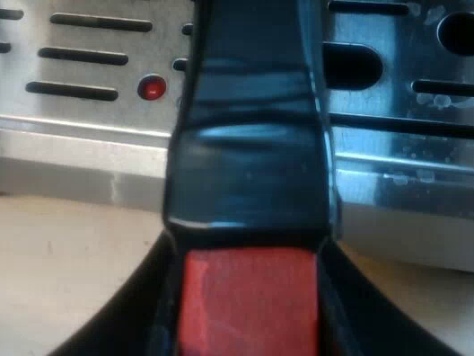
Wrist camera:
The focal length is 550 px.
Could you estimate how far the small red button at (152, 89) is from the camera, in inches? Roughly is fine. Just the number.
8
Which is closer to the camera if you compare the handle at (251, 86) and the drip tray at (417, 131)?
handle
